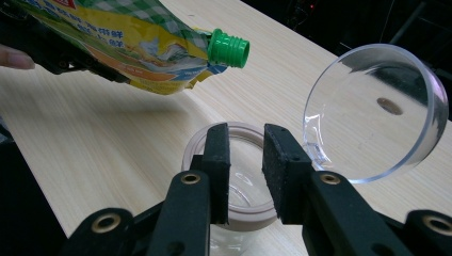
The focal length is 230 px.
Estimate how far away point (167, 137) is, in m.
0.28
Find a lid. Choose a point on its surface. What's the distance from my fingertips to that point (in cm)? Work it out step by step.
Where the fingertips would meet: pixel (243, 141), depth ≈ 11.2 cm
Lid: pixel (228, 50), depth ≈ 12.4 cm
Forward = object depth - fingertip depth = 12.4 - 11.2 = 1.2 cm
Right of the fingertips ≈ -0.7 cm
Down from the fingertips ≈ -4.8 cm
Distance = sqrt(forward^2 + right^2 + down^2) = sqrt(1.2^2 + (-0.7)^2 + (-4.8)^2) = 5.0 cm
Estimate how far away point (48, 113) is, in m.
0.27
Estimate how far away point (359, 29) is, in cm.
172.3
